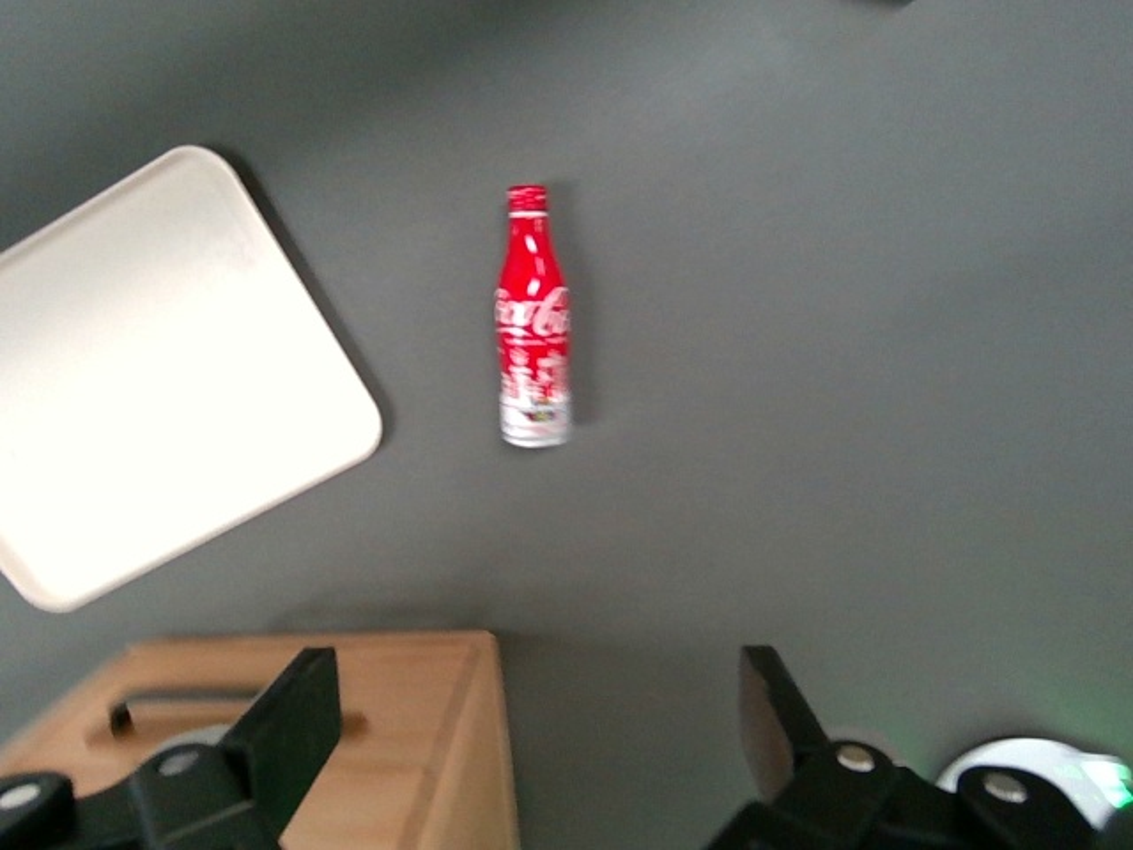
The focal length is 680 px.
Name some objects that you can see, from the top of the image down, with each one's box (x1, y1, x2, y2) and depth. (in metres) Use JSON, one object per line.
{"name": "white tray", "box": [0, 147, 381, 611], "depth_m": 0.551}
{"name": "red coca-cola bottle", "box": [496, 186, 572, 448], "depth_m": 0.486}
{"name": "wooden box", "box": [0, 632, 519, 850], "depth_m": 0.451}

